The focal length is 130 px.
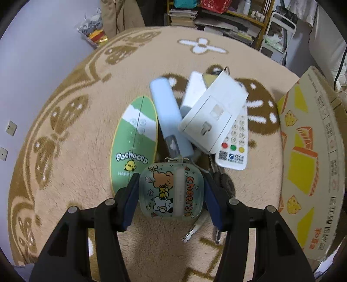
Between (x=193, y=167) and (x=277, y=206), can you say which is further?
(x=277, y=206)

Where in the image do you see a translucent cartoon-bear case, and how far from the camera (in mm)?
[171, 192], 101 mm

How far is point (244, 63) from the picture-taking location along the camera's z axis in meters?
0.227

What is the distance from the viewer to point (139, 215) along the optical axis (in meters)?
0.134

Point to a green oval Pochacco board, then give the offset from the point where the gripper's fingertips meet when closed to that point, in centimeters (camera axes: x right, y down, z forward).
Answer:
[134, 140], offset (-4.5, -3.6, 2.9)

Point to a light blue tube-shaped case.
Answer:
(169, 117)

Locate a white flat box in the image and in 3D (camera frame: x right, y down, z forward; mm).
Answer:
(214, 112), at (48, -32, 141)

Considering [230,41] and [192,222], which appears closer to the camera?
[192,222]

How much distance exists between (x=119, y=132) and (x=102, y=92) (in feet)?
0.319

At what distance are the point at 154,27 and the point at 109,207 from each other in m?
0.517

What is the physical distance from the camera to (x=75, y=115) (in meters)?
0.185

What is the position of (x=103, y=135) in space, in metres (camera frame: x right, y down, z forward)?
(-0.093, -0.009, 0.167)

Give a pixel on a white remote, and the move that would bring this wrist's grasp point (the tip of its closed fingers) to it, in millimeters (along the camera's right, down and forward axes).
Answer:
(235, 147), offset (78, -28, 19)

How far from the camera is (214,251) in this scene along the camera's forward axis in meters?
0.118

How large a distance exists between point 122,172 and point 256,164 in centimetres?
17.4

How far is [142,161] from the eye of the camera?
15.1 cm

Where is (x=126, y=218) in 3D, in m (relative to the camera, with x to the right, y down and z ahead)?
(-0.027, 0.046, 0.067)

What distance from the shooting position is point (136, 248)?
0.119m

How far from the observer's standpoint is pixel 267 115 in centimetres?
18.0

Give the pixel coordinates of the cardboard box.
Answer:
(310,165)

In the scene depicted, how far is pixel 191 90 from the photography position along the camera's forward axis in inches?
6.45

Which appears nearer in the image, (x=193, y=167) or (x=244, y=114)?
(x=193, y=167)

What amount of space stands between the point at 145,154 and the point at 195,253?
13.8cm
